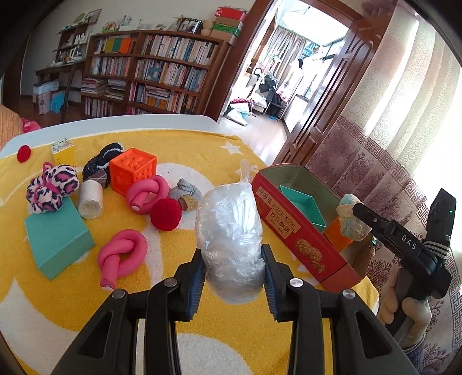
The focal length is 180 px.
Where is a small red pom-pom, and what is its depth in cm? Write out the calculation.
Pixel: (166, 213)
Edges: (160, 230), (171, 198)
Size in pixels = sqrt((171 - 160)**2 + (230 - 198)**2) = 34 px
Physical size ~ 4.1 cm
Depth = focal length * physical size / size in pixels = 180 * 4.1 / 34 = 21.7 cm
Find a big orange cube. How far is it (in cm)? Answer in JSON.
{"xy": [133, 166], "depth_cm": 21.3}
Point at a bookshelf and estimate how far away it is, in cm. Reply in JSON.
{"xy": [138, 72], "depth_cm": 116.7}
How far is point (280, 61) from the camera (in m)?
2.909
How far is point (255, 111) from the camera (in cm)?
394.5
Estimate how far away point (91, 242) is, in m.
0.152
